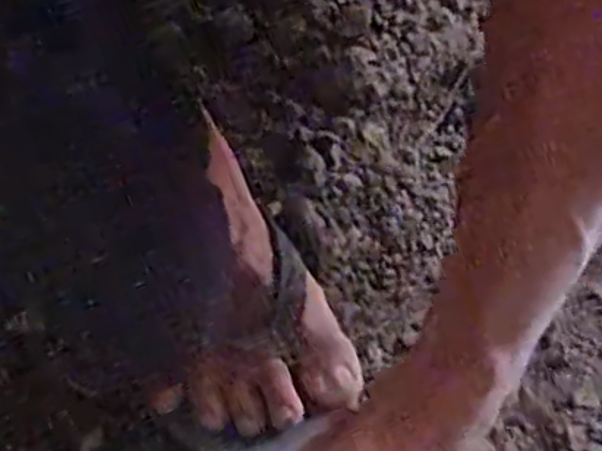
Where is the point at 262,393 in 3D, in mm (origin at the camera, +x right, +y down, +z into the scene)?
(-20, 92, 451)

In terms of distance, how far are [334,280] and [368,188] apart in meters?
0.067

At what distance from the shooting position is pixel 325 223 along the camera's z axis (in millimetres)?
517

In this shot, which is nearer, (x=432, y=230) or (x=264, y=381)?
(x=264, y=381)

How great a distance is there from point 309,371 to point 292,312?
3.4 cm

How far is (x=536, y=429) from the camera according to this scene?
45.7 cm

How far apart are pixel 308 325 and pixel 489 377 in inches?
6.61

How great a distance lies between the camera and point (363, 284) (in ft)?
1.645

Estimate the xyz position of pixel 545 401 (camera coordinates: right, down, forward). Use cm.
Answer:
(14.4, 10.4, 46.3)

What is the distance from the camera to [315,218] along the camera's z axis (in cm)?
51.8

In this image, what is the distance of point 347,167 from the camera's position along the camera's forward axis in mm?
536

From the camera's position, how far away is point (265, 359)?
1.491ft

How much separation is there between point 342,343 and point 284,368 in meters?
0.034

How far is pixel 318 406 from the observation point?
45.0cm

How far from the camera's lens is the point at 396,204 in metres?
0.521

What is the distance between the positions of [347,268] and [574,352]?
0.148 metres

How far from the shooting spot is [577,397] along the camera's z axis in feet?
1.512

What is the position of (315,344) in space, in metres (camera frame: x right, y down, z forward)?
(0.009, 0.066, 0.453)

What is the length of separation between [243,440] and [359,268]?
12.5 centimetres
